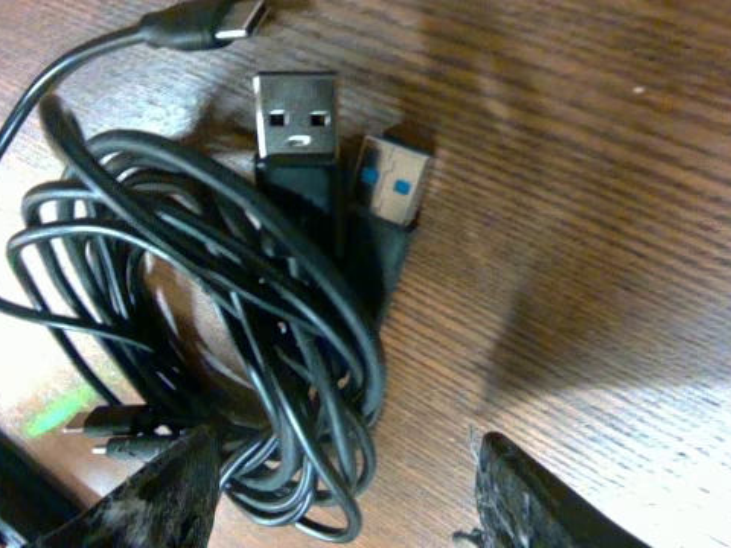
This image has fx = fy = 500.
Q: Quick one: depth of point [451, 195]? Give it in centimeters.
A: about 8.8 centimeters
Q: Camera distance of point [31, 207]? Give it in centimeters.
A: about 11.4 centimeters
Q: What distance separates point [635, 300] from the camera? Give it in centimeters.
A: about 8.0 centimeters
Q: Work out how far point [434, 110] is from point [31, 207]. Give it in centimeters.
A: about 9.7 centimeters
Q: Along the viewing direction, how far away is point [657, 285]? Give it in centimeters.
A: about 7.8 centimeters
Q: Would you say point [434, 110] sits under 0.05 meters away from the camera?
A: no
